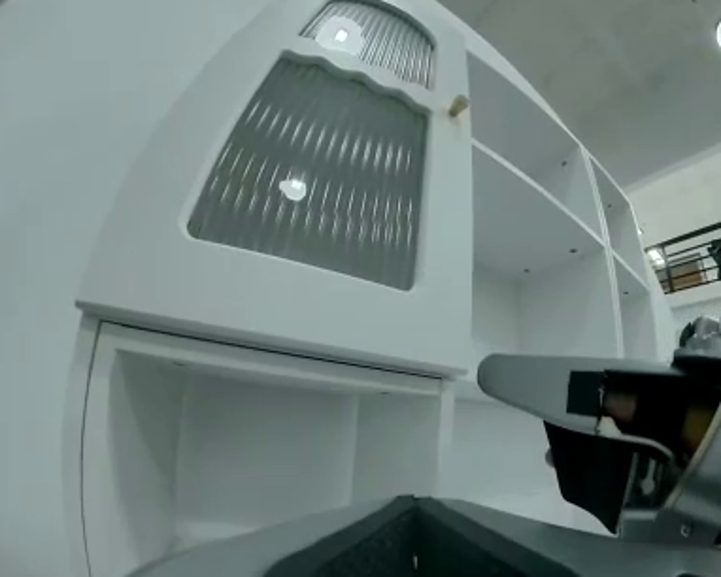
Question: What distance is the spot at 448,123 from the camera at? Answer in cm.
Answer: That's 32.9 cm.

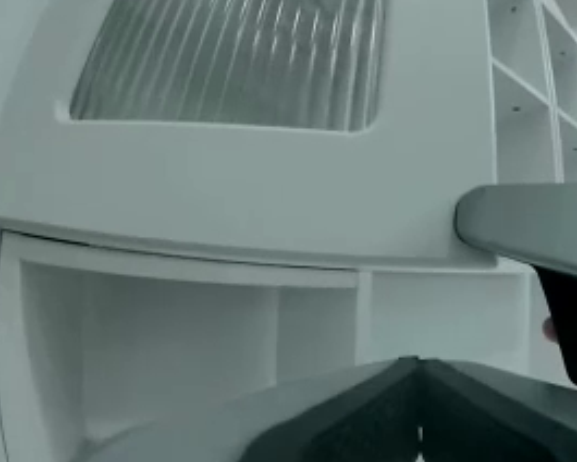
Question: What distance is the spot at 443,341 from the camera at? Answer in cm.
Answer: That's 60.8 cm.

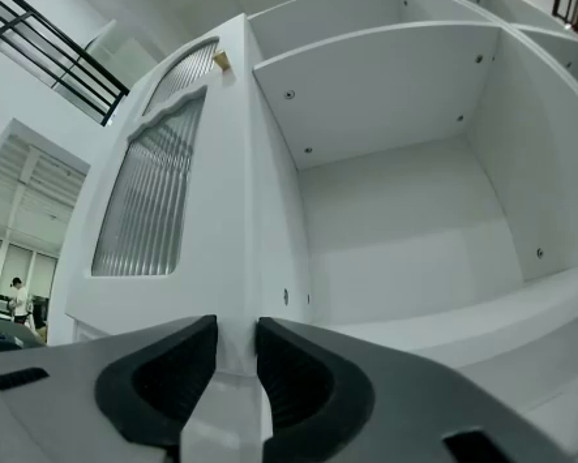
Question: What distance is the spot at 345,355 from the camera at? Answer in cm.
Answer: That's 7.0 cm.

